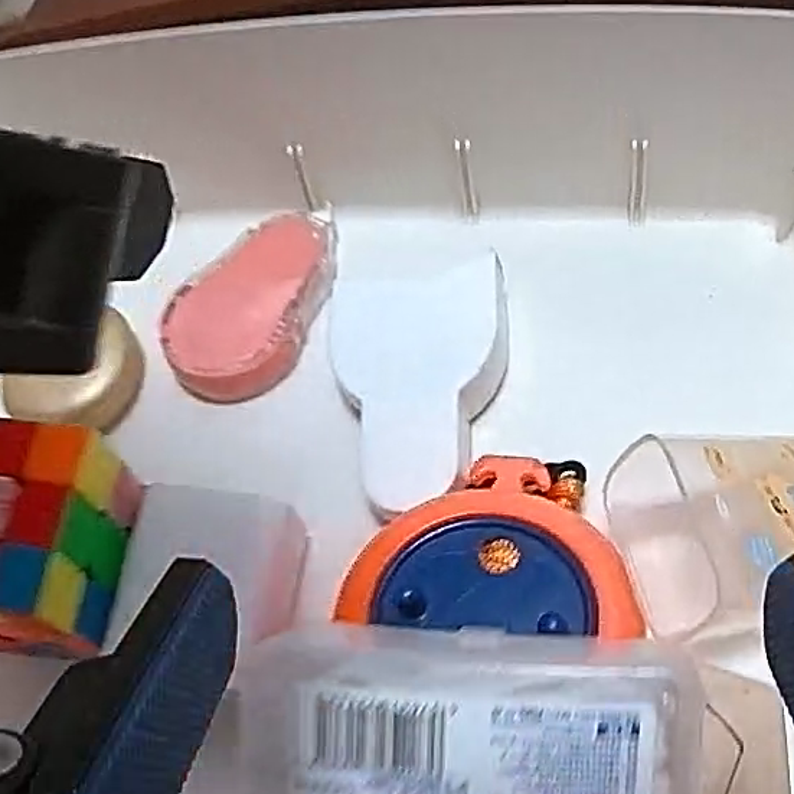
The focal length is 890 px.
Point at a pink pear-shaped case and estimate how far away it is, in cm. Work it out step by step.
Location: (244, 310)
Edge pixels: (176, 381), (333, 249)
Size in pixels = √((333 - 176)² + (381 - 249)²) = 205 px
Real size ≈ 6.9 cm
Distance from the camera = focal length × real size / size in pixels = 890 × 6.9 / 205 = 30.0 cm
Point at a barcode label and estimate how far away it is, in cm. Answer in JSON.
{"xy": [474, 773], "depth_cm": 14.8}
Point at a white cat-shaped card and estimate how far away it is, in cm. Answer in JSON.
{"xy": [420, 384], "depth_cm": 25.7}
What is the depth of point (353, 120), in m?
0.286
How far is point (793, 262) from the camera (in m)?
0.294
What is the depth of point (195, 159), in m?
0.303
